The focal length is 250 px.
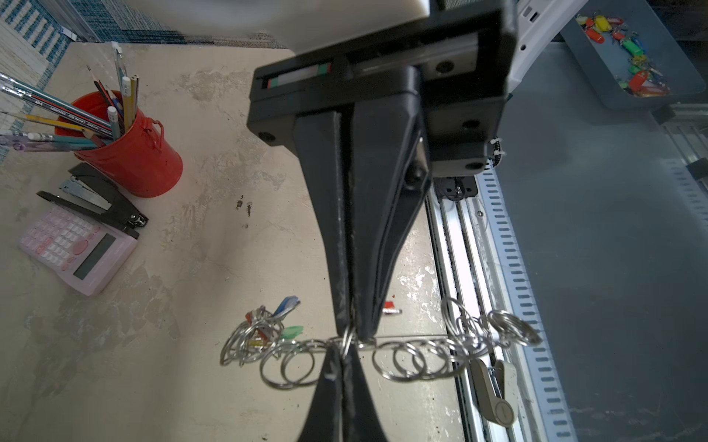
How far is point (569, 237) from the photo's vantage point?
41.0cm

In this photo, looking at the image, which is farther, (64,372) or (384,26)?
(64,372)

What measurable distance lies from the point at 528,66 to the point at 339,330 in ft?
1.23

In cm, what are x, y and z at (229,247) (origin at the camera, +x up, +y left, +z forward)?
(-4.8, 16.6, 37.6)

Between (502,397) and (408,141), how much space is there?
0.37 meters

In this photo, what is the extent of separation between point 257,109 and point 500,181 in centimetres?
47.0

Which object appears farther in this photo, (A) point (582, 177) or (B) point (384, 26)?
(A) point (582, 177)

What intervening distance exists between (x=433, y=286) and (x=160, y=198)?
1.466 ft

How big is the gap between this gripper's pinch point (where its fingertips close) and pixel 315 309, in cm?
26.8

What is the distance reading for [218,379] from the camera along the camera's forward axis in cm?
31.3

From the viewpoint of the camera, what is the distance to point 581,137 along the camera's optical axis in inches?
19.30

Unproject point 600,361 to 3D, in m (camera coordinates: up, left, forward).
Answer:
(-0.191, -0.361, 0.342)

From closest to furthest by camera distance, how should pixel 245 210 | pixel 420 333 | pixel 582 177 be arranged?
pixel 420 333 → pixel 245 210 → pixel 582 177

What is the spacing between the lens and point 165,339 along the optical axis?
32.6 cm

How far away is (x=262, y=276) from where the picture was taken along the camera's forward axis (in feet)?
1.19

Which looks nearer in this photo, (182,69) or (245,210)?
(245,210)

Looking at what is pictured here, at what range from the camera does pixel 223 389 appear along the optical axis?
0.31m

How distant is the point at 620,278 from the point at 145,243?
733 mm

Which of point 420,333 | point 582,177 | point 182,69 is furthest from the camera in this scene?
point 182,69

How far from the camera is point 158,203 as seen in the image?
0.40 m

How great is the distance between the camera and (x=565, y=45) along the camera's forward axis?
0.59 m

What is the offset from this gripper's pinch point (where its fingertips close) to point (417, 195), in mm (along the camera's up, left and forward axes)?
(59, -39, 26)

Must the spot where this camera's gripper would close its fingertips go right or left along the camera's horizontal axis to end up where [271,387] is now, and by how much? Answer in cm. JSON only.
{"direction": "left", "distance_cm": 8.3}

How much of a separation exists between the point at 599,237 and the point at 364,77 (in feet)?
1.77

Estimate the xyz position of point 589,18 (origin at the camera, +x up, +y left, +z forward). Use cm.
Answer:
(43.6, -60.1, 59.4)

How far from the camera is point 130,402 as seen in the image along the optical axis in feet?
0.98

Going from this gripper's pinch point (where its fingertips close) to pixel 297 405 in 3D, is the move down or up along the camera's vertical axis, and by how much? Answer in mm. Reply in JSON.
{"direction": "down", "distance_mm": 171}
